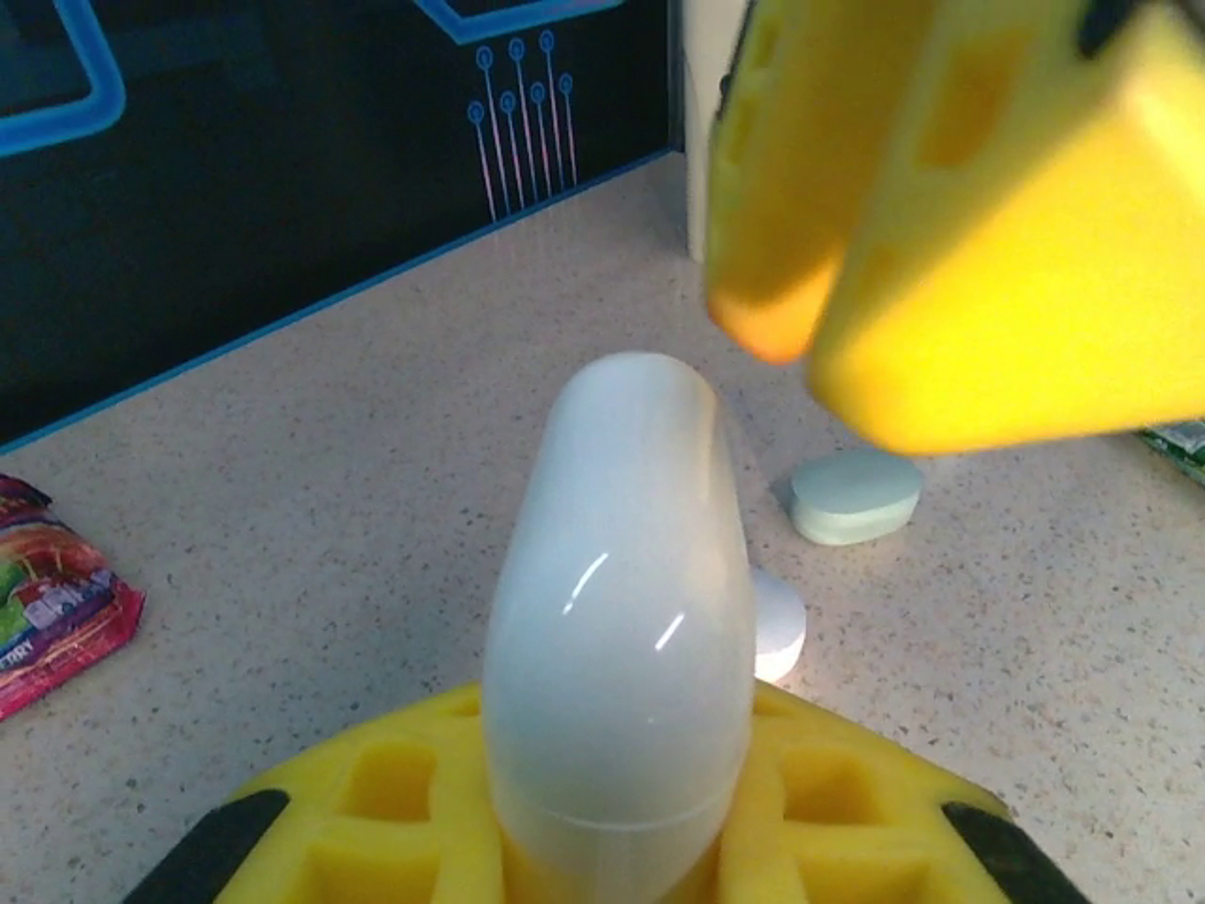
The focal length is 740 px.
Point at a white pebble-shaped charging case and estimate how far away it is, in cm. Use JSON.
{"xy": [618, 622], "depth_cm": 5.2}
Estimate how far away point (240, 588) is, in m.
0.333
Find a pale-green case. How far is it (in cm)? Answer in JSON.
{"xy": [857, 500], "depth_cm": 32.0}
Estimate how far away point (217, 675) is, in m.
0.297
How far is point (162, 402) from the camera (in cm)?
45.8
